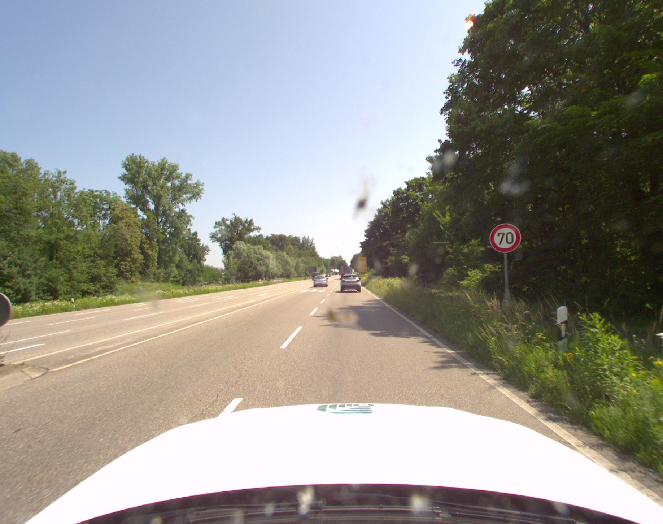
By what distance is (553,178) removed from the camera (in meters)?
10.2

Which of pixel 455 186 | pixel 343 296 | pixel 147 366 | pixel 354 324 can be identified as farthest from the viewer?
pixel 343 296

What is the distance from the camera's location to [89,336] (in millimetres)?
10464

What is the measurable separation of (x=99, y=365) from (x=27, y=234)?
119 feet

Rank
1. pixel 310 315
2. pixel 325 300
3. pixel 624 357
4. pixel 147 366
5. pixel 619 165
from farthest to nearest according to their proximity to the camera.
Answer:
pixel 325 300 → pixel 310 315 → pixel 619 165 → pixel 147 366 → pixel 624 357

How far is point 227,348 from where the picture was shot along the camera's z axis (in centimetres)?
770

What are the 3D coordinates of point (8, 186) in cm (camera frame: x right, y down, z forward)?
(-3209, -733, 3601)

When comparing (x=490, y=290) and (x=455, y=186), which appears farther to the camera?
(x=490, y=290)

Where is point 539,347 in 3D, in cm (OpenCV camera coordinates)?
(292, 118, 478)

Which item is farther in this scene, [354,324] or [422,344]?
[354,324]

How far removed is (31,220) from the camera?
35630 millimetres

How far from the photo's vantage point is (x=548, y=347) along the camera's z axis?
4.60 meters

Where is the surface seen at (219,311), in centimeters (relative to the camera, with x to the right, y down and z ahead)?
(-531, 235, 1689)

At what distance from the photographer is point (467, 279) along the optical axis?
30.2 metres

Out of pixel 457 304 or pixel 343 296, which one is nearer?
pixel 457 304

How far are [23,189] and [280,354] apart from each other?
4012cm

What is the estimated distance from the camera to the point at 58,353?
7763 mm

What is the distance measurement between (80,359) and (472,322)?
25.3 feet

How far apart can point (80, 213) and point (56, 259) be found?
278 inches

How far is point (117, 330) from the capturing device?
462 inches

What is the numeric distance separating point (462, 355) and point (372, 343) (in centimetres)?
206

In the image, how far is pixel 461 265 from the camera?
1163 inches

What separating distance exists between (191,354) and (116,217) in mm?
58156
